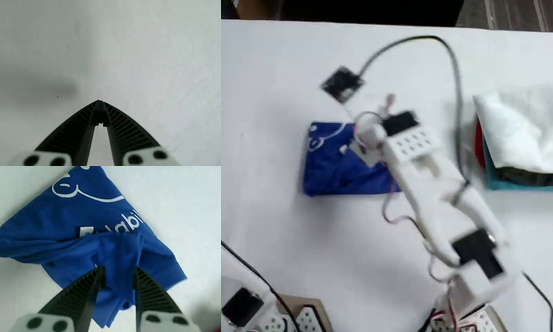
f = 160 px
How much distance separates the camera from the table at (145, 51)? [millimetres] Return JSON. Answer: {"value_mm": 130}
What depth does the camera see the spot at pixel (2, 38) at? [millimetres] Return JSON. Answer: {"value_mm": 122}
depth of the spot at pixel (51, 37)
[millimetres] Return JSON. Answer: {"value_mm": 123}
Quick one: depth of the spot at pixel (176, 28)? [millimetres] Return JSON. Answer: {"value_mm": 122}
At what distance from the camera does the spot at pixel (157, 66) appear? [millimetres] Return JSON. Answer: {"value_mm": 137}
whats closer to the camera the spot at pixel (26, 53) or the spot at pixel (33, 133)
Return JSON. Answer: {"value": "spot at pixel (26, 53)"}
Using depth, how far is the spot at pixel (33, 133) from the table at (145, 51)? [millimetres] Return JSON. Answer: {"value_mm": 142}
